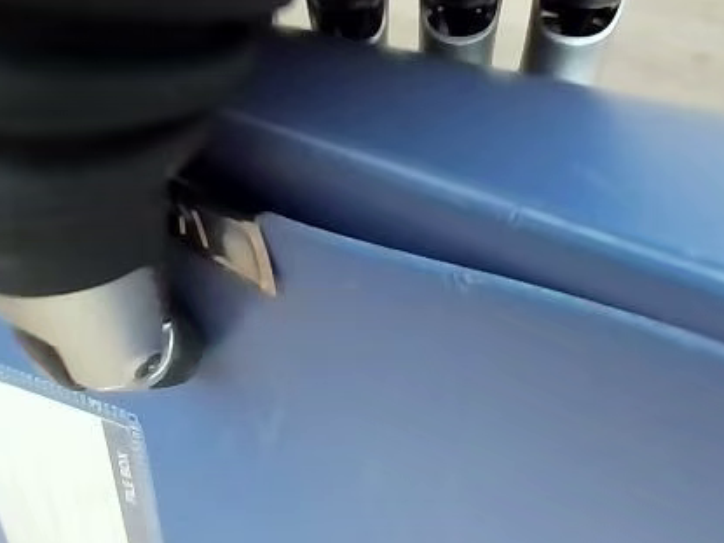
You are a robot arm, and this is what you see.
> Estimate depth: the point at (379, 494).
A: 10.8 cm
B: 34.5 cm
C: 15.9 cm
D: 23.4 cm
A: 10.8 cm
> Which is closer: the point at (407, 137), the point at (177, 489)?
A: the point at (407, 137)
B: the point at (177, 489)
A: the point at (407, 137)
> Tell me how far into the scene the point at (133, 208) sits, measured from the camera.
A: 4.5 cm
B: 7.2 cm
B: 7.2 cm
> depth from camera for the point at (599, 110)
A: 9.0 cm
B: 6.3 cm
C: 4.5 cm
A: 9.0 cm
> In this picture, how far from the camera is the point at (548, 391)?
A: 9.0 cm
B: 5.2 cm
A: 9.0 cm
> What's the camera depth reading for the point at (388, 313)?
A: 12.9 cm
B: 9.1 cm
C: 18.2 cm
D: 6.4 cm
B: 9.1 cm
